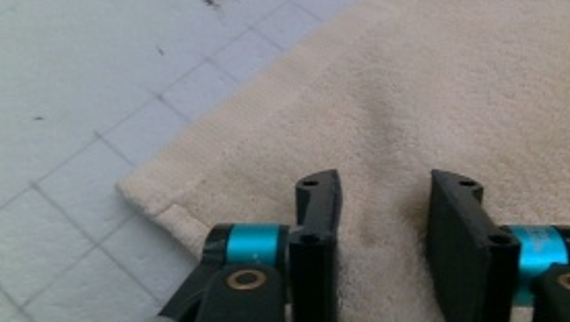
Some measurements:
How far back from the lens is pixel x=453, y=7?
16 cm, roughly.
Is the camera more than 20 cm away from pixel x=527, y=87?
Nope
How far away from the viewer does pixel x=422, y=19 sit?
16 cm.
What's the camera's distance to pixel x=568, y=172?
Looks like 11 cm.
